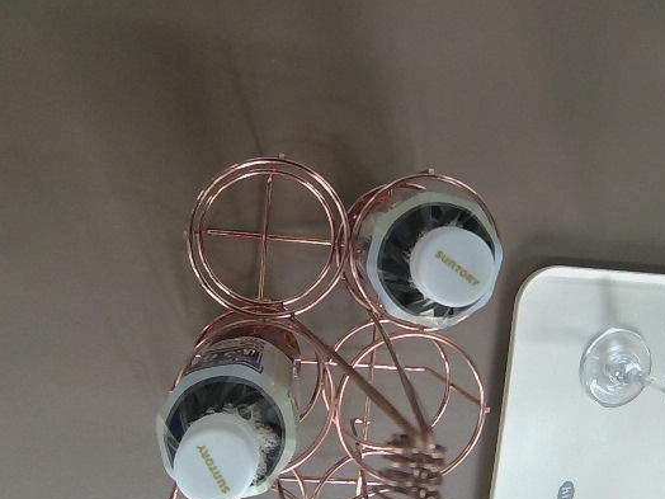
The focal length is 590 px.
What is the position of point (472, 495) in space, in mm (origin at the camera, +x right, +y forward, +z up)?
(118, 492, -208)

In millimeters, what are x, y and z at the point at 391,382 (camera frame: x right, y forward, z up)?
(47, 464, -106)

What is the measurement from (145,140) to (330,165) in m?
0.13

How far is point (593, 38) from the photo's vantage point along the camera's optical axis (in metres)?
0.48

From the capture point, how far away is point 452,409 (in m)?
0.48

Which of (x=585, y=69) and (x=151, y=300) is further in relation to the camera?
(x=585, y=69)

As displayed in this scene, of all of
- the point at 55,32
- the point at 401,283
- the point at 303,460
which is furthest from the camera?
the point at 303,460

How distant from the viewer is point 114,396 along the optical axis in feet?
1.37

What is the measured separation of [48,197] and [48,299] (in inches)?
2.72

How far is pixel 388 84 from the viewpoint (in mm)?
442

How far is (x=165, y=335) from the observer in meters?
0.42

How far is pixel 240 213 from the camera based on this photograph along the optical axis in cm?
42.7

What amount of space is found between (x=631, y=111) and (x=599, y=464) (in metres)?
0.30

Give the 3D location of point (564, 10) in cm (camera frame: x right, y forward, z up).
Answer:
(18.2, 46.8, 18.8)

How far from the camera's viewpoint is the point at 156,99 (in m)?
0.41

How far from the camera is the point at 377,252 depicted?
28.3cm

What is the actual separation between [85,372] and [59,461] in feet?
0.22

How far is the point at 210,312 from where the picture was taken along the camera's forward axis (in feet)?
1.41

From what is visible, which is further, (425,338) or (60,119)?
(425,338)

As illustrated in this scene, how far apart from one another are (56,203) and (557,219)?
1.246 feet

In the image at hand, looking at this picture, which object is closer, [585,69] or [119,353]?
[119,353]

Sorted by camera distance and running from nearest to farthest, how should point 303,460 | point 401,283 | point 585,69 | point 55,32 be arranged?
point 401,283 < point 55,32 < point 303,460 < point 585,69

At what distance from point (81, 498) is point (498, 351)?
1.105ft
